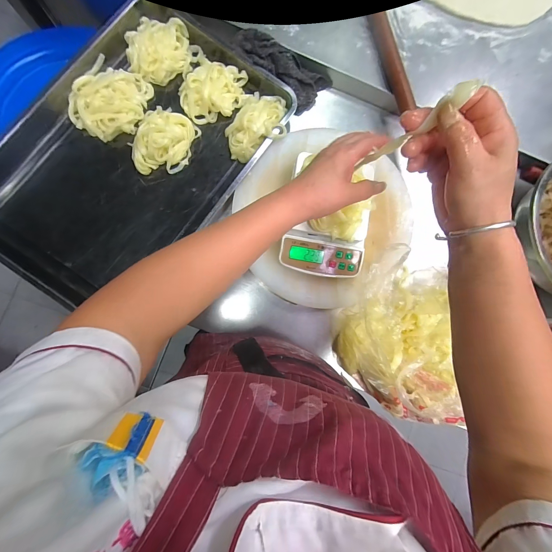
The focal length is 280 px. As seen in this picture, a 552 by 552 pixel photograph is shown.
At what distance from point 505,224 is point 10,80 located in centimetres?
109.5

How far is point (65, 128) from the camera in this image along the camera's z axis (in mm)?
545

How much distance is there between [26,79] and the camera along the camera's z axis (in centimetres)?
72.9

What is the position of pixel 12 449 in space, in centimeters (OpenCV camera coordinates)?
(-13.8, 9.1, 14.7)

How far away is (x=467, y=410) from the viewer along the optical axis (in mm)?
288

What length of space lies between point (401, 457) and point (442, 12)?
860 mm

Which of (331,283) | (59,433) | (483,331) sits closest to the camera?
(59,433)

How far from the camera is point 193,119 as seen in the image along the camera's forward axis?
569 mm

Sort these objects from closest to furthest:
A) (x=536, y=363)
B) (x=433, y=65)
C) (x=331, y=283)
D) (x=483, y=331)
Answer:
1. (x=536, y=363)
2. (x=483, y=331)
3. (x=331, y=283)
4. (x=433, y=65)

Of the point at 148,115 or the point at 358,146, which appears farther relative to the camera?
the point at 148,115

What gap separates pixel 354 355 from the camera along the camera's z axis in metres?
0.531

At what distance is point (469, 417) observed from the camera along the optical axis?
286 mm

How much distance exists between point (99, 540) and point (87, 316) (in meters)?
0.153

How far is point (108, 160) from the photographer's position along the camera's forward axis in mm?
550

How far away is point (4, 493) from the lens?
0.132 m

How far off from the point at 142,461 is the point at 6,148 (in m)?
0.641

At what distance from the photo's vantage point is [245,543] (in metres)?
0.150

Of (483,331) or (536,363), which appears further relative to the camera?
(483,331)

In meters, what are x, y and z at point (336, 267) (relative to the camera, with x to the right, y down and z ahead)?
(0.113, -0.016, 0.523)

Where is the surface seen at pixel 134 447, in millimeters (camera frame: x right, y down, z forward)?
(-73, 89, 143)

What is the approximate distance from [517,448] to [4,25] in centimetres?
213.6

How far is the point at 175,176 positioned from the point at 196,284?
0.387m

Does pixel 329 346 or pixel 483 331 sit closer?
pixel 483 331
